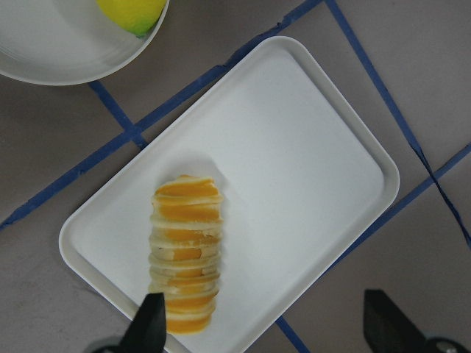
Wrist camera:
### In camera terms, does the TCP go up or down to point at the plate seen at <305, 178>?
up

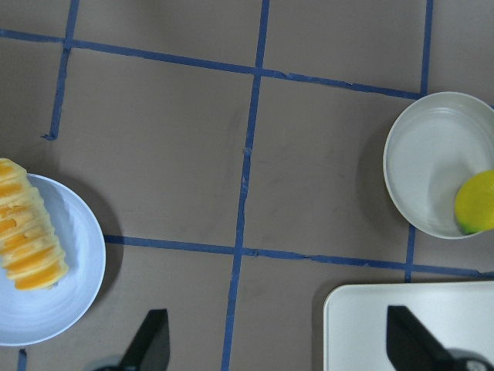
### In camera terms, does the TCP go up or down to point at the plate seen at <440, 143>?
up

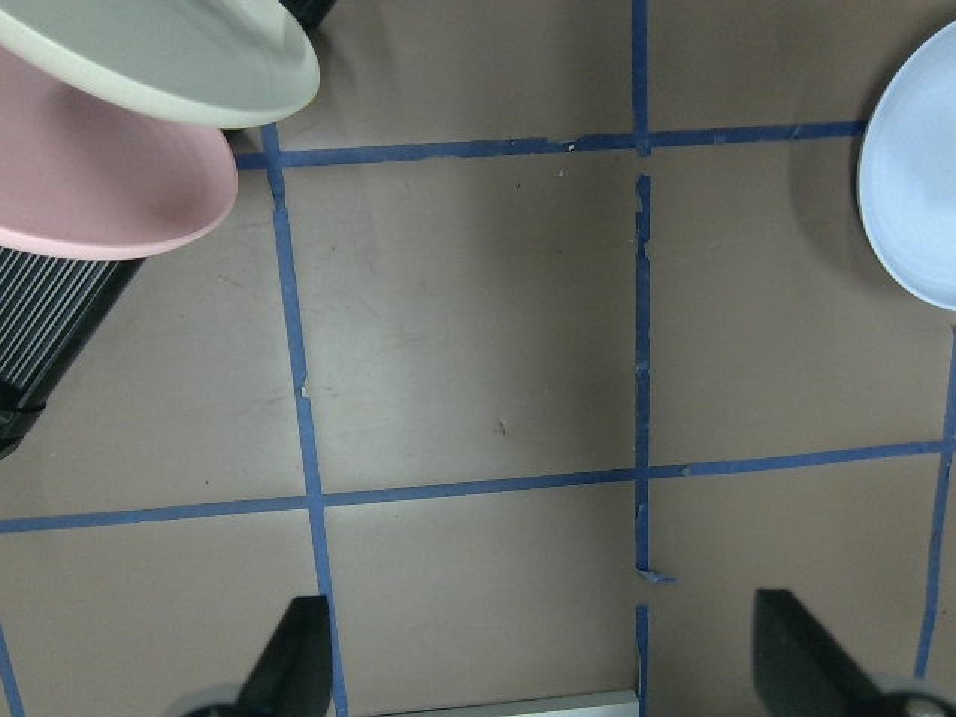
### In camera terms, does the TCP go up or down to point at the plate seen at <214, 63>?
up

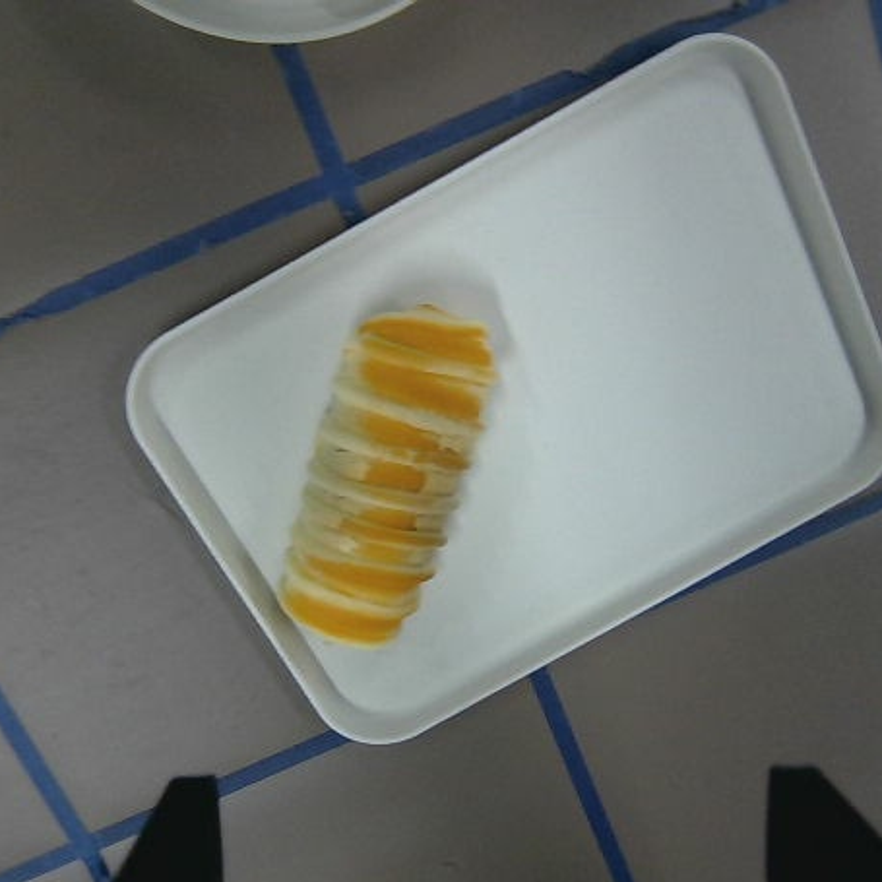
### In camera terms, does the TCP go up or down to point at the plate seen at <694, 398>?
up

